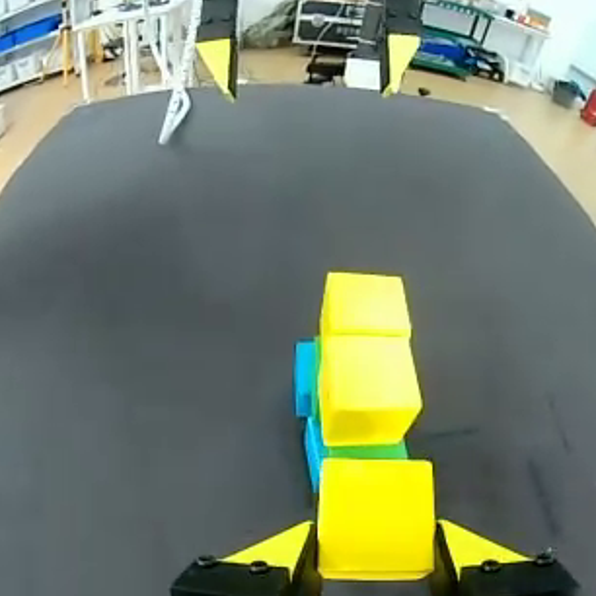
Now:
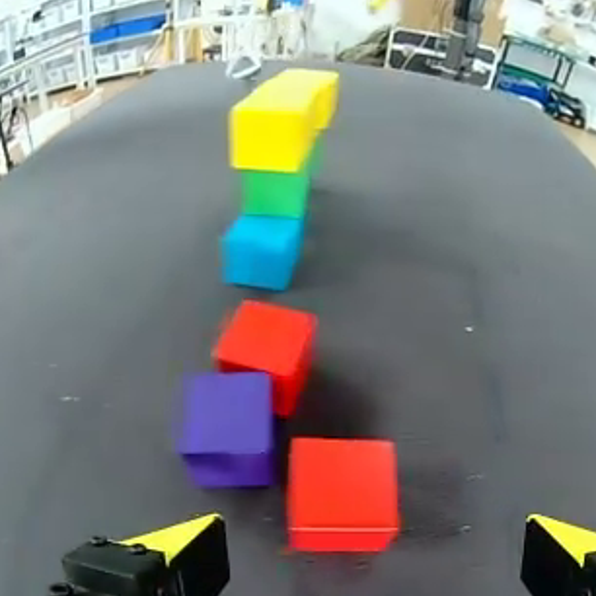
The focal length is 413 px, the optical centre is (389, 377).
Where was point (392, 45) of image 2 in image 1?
[300, 16]
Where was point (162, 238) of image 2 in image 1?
[199, 505]
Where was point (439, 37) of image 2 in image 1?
[353, 5]
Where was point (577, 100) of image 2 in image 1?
[495, 54]
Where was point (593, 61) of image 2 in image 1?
[510, 14]
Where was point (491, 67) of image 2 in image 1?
hidden
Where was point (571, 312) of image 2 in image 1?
out of view
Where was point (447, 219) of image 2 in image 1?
[496, 387]
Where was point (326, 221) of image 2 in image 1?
hidden
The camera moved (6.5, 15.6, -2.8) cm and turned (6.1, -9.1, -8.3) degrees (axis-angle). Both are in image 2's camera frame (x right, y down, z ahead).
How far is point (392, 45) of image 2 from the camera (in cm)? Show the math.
Same point in image 1: (300, 16)
Lens distortion: too large to triangulate
Depth by eye ≈ 281.7 cm
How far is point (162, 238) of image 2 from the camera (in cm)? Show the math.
Same point in image 1: (199, 505)
Lens distortion: too large to triangulate
Depth by eye ≈ 21.5 cm
